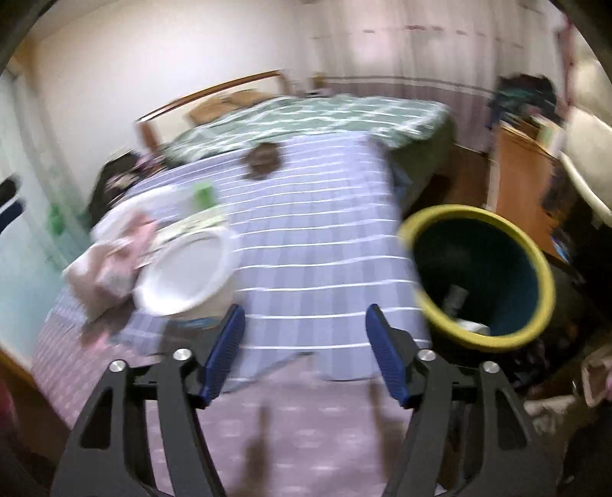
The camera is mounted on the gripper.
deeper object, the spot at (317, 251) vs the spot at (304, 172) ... the spot at (304, 172)
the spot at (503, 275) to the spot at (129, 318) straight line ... 0.530 m
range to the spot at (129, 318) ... 0.208 m
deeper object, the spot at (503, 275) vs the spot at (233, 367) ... the spot at (503, 275)
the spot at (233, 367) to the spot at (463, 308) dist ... 0.411 m
